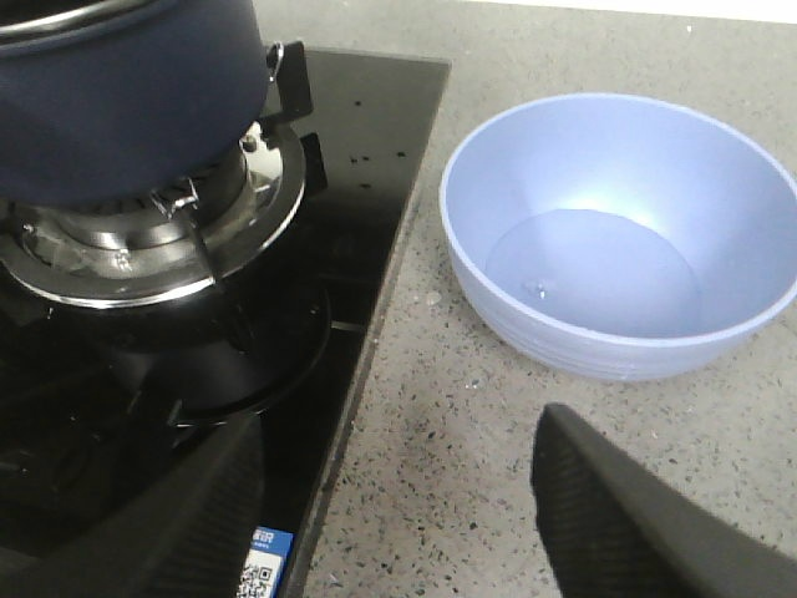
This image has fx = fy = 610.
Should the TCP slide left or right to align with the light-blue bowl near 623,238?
Right

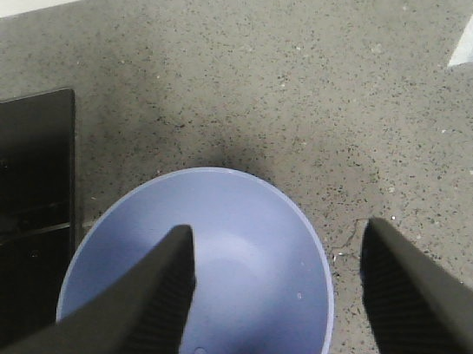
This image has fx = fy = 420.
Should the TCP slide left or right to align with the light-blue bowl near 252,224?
Left

